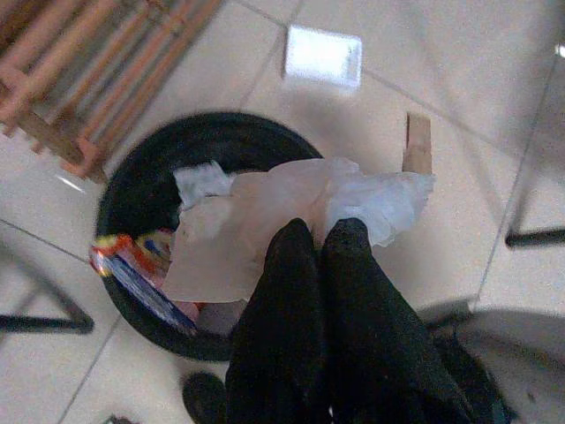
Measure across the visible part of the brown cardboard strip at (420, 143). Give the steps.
Physical size: about 5.6 cm
Opposite edges: (405, 142), (431, 144)
Size in the image = sqrt((431 - 405)^2 + (144 - 142)^2) = 26 px
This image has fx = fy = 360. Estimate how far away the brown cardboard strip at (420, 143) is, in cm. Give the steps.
Distance from the camera = focal length * physical size / size in the image = 360 * 5.6 / 26 = 77.5 cm
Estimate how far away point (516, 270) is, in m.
0.72
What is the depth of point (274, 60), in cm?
69.1
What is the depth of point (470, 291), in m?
0.69
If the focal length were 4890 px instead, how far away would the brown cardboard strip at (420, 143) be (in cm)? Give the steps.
Distance from the camera = focal length * physical size / size in the image = 4890 * 5.6 / 26 = 1053.2 cm
